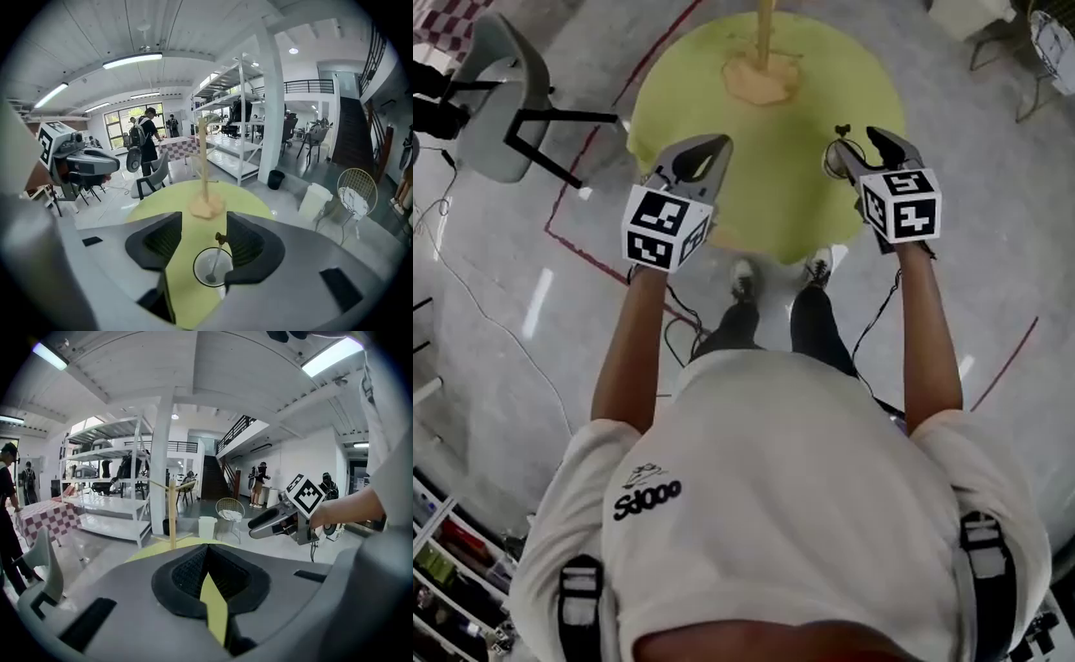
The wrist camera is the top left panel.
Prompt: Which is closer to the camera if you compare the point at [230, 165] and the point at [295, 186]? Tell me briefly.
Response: The point at [295, 186] is in front.

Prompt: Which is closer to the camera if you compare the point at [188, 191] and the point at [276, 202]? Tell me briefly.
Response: The point at [188, 191] is in front.

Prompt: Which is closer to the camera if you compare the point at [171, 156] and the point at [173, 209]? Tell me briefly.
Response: The point at [173, 209] is in front.

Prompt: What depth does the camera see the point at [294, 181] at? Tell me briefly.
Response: Approximately 1.21 metres.

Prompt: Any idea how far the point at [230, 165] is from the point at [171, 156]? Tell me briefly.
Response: approx 1.18 metres

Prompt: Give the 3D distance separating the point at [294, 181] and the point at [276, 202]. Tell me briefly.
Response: About 0.46 metres.

